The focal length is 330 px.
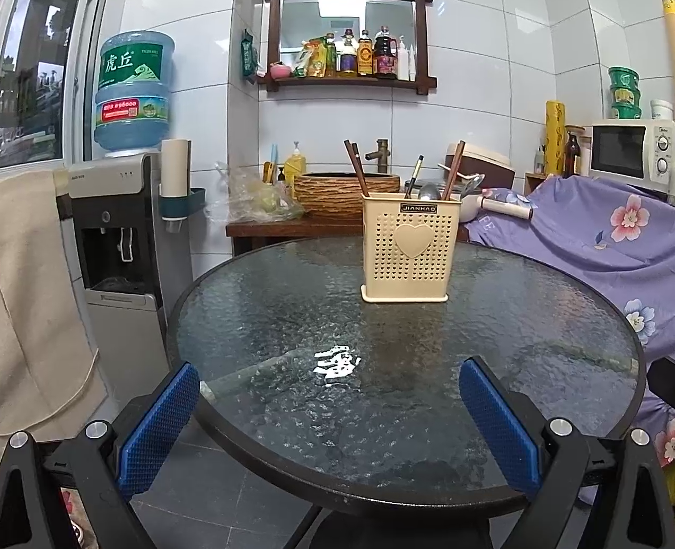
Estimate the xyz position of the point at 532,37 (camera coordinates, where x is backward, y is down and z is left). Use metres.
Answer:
(-1.104, -1.202, -1.012)

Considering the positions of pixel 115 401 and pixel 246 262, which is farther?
pixel 115 401

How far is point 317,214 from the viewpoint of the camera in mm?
1081

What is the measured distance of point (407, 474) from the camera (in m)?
0.205

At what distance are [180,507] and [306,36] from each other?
1888 millimetres

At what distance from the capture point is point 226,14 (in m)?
0.806

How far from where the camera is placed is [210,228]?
1.078 m

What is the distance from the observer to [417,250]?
0.456 m

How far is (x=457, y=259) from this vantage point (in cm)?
70.3

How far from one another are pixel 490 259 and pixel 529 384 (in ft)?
1.536

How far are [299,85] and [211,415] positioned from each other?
1.371m

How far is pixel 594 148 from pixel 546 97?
0.492m

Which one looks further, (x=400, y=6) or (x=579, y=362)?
(x=400, y=6)

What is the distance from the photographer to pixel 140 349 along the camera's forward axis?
0.921 meters

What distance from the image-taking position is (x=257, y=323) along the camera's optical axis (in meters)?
0.423

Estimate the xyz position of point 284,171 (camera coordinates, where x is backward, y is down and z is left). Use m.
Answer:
(-1.326, -0.438, 0.225)

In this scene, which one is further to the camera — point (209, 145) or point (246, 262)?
point (209, 145)

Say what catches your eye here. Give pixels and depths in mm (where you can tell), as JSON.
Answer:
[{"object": "woven basket", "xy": [342, 186], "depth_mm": 996}, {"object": "cream perforated utensil holder", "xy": [406, 250], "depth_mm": 456}, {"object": "microwave", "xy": [633, 149]}, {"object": "round glass table", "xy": [278, 335]}, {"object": "water dispenser", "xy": [130, 240]}]
